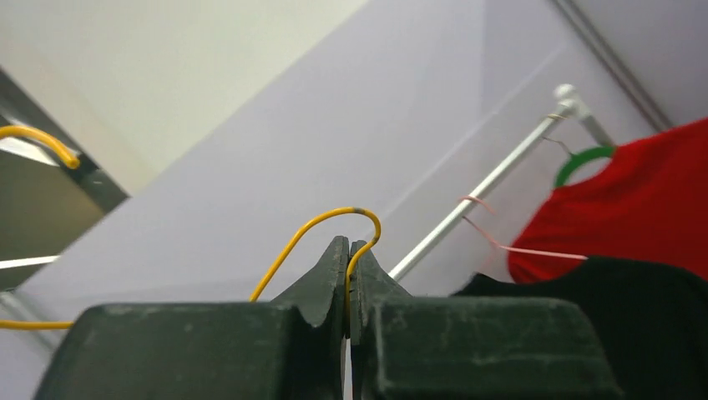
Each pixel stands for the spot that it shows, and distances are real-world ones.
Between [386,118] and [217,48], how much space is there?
1.250ft

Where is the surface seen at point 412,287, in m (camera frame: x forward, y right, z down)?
(0.741, 0.120, 0.174)

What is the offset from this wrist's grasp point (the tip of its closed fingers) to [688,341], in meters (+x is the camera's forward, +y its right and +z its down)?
(0.293, 0.416, 0.154)

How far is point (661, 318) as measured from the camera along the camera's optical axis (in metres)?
0.45

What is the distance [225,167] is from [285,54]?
0.918 ft

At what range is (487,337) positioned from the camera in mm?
33

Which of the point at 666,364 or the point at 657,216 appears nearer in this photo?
the point at 666,364

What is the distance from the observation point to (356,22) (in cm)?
75.8

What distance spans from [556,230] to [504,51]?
0.43m

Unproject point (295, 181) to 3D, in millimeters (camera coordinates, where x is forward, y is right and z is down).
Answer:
(721, -117, -42)

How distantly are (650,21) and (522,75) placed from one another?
25.4 centimetres

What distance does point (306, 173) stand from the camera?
72.6cm

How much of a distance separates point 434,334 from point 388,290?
0.187 feet

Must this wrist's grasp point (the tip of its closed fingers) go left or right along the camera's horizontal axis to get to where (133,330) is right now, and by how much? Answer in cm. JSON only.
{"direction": "left", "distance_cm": 1.8}

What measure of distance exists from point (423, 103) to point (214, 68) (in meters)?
0.44

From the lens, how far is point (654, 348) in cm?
47.2

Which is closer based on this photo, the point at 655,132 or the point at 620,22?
the point at 620,22

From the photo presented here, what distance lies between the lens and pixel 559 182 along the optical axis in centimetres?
62.8

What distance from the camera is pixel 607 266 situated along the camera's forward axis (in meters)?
0.47

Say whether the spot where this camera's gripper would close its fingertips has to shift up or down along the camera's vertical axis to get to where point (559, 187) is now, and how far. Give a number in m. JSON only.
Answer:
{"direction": "up", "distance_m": 0.045}

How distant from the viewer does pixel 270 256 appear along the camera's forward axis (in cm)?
70.8

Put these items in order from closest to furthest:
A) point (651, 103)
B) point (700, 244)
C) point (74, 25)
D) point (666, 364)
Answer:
point (666, 364) → point (700, 244) → point (74, 25) → point (651, 103)

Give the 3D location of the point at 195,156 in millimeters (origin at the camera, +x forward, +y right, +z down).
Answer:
(692, -304, -89)

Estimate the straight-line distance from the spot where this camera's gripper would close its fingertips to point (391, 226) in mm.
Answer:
607

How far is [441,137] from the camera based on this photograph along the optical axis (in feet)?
2.55

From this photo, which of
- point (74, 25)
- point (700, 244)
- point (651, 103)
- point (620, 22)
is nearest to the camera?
point (700, 244)
